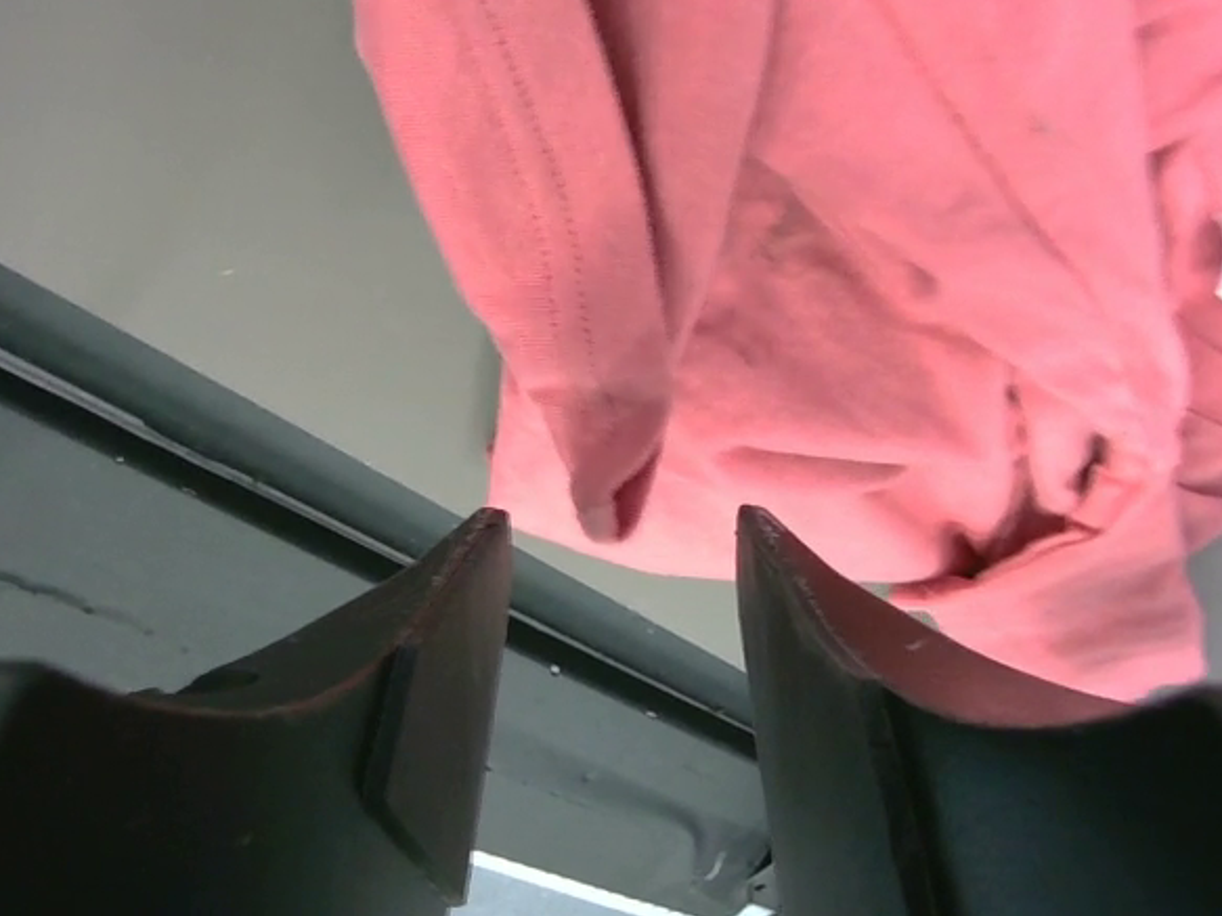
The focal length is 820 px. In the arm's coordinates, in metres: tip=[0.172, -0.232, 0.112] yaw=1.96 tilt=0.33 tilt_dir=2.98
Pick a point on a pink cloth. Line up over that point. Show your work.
Pink cloth: at (824, 216)
Where the gripper would land: (614, 508)
Gap right in the image ≈ 0.050 m
Gap up in the image ≈ 0.040 m
Image right, in the arm's axes = (cos(yaw), sin(yaw)) = (cos(1.96), sin(1.96)) = (-0.379, 0.925)
Image up, in the arm's axes = (-sin(yaw), cos(yaw)) = (-0.925, -0.379)
Move = gap right × image right + gap up × image up = 0.050 × (-0.379, 0.925) + 0.040 × (-0.925, -0.379) = (-0.056, 0.031) m
Target = tip + move = (0.172, -0.232) + (-0.056, 0.031) = (0.116, -0.201) m
Distance to move = √((-0.056)² + 0.031²) = 0.064 m
Already lined up (within 0.02 m)? 0.064 ≥ 0.02, so no
